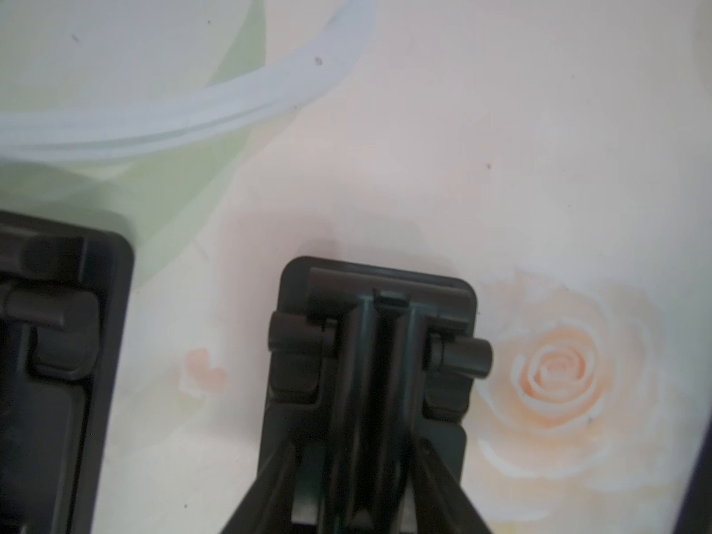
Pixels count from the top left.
1. Tell me how far into the scene the point at [560, 283] sits, measured from the camera.
4.7 inches
2. I'd like the distance from the camera to the point at [356, 181].
4.5 inches
3. Of the folded stand @ [374, 295] and the point at [523, 88], which lies nearer to the camera?
the folded stand @ [374, 295]
4. Depth to the point at [233, 377], please.
4.4 inches
